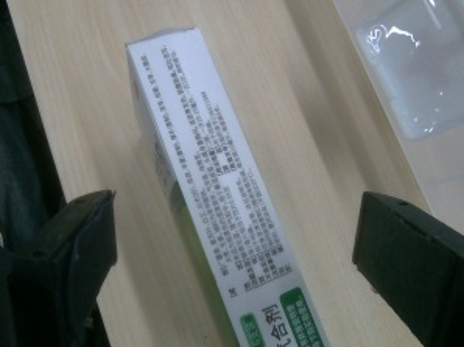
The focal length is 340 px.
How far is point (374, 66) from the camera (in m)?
0.175
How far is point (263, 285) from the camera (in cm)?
10.6
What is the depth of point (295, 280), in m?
0.108
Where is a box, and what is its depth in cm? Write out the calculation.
Pixel: (217, 179)
Opposite edges: (194, 224), (269, 193)
Size in the image = √((269 − 194)² + (224 − 193)²) = 81 px
Real size ≈ 2.7 cm
Distance = focal length × real size ÷ size in the image = 340 × 2.7 ÷ 81 = 11.3 cm
